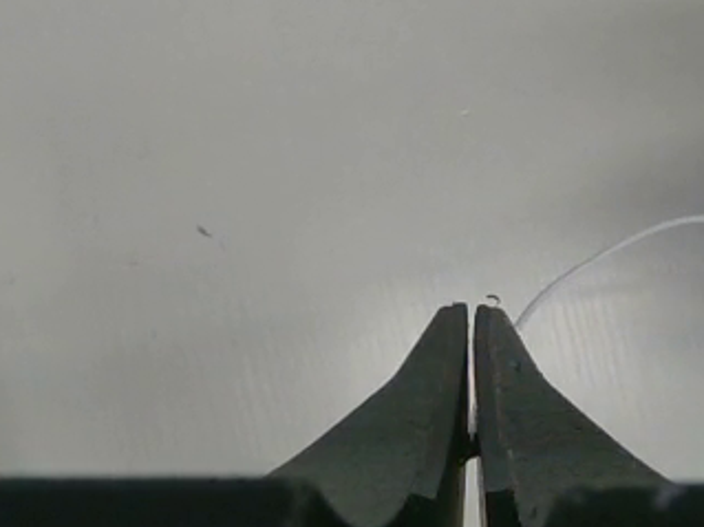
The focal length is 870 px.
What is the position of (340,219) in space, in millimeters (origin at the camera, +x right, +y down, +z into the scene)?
(-7, -20, 414)

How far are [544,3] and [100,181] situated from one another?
0.233m

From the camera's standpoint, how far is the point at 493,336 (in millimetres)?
126

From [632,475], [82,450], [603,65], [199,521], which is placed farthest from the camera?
[603,65]

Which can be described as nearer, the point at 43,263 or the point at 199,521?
the point at 199,521

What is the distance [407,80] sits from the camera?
42.3 centimetres

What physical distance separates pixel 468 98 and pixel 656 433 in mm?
189

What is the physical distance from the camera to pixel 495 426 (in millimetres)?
92

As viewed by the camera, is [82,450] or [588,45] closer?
[82,450]

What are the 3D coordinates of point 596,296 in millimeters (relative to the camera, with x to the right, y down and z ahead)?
(117, 17, 415)

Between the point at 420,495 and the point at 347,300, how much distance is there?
337 mm

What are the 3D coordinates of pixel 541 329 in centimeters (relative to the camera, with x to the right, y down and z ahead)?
(8.9, 3.3, 41.2)

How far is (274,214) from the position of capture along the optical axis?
413mm

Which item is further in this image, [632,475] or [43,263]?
[43,263]

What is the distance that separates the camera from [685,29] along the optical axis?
0.433m

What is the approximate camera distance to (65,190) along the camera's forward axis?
1.349 feet

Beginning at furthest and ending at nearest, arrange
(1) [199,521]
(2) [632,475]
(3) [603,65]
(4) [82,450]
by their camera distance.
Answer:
1. (3) [603,65]
2. (4) [82,450]
3. (2) [632,475]
4. (1) [199,521]

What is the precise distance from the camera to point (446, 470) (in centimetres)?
8.0

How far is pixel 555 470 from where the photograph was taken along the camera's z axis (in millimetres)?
78

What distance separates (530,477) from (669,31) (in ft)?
1.345

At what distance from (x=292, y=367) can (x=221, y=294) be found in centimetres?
4.7

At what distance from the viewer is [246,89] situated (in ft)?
1.374

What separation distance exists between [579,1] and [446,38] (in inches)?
2.91
